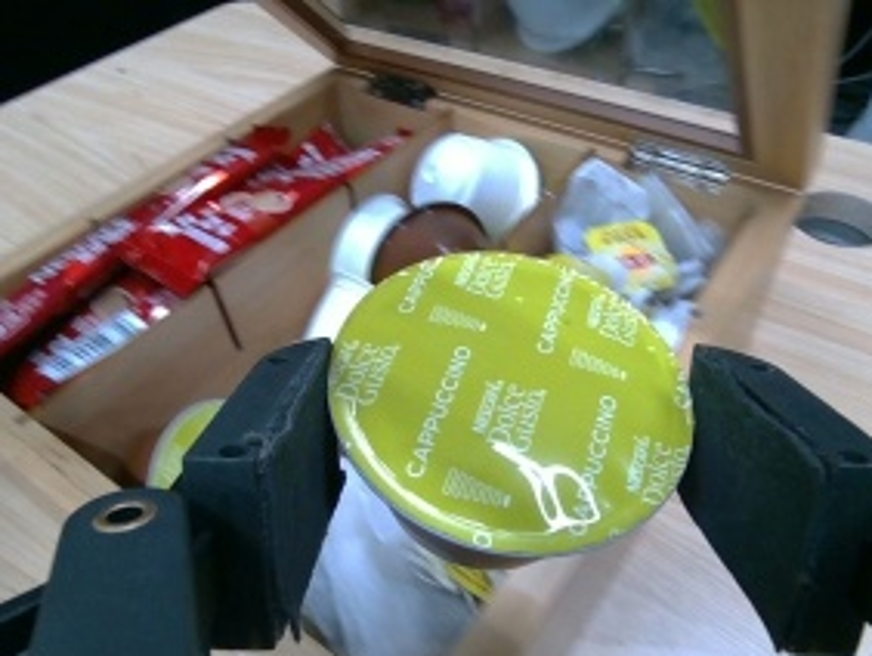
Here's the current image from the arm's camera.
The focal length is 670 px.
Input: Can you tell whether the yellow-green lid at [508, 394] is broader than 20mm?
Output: yes
